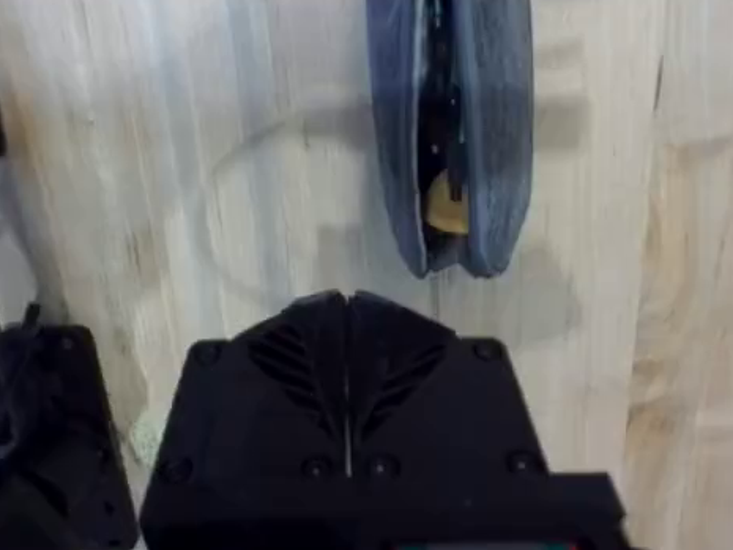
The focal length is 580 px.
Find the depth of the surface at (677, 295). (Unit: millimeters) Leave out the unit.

386

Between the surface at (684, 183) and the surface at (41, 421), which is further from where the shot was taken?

surface at (41, 421)

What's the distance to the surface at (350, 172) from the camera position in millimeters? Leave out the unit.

366

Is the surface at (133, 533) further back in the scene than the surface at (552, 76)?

yes

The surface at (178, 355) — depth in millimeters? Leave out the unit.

414

